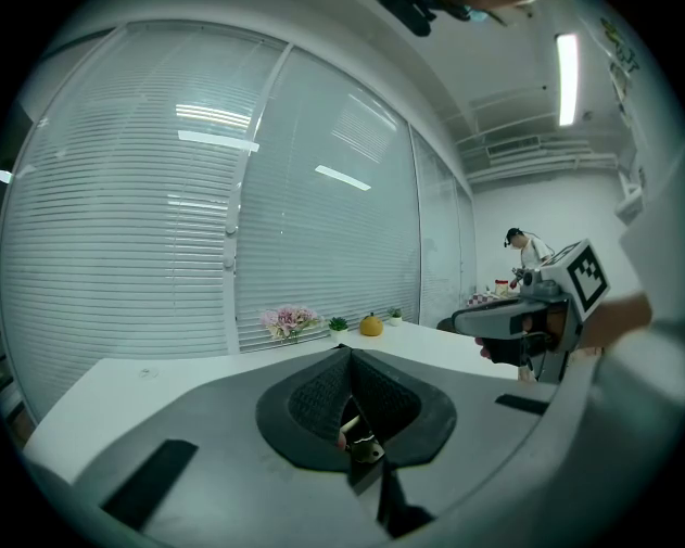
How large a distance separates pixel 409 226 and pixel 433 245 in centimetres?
36.0

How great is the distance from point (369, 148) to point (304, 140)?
400 mm

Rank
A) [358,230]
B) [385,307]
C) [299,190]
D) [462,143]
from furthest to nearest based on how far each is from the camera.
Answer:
[462,143] > [385,307] > [358,230] > [299,190]

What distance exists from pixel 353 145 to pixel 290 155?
36.4cm

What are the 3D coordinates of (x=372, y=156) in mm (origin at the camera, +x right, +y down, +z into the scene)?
(165, -644, 774)

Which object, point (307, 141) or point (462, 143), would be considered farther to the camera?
point (462, 143)

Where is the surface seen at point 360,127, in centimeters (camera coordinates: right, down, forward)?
(10.1, -81.8, 72.5)

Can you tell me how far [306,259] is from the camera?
0.58 m

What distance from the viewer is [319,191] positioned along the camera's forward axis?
0.60 meters

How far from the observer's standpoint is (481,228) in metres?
2.26

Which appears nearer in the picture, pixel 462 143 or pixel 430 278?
pixel 430 278

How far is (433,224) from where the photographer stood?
1.18 metres

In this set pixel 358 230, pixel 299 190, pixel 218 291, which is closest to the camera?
pixel 218 291

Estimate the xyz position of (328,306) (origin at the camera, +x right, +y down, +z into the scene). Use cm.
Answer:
(-5.5, 12.8, 63.3)

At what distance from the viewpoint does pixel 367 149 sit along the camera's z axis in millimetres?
752

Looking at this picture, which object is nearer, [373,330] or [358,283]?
[373,330]

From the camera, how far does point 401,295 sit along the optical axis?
0.92 m

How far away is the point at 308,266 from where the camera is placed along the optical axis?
582 millimetres

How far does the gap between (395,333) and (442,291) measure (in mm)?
902

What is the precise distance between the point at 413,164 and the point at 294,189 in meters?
0.99

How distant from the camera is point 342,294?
26.40 inches

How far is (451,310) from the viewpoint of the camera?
145.3 cm

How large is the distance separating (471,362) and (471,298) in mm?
2084
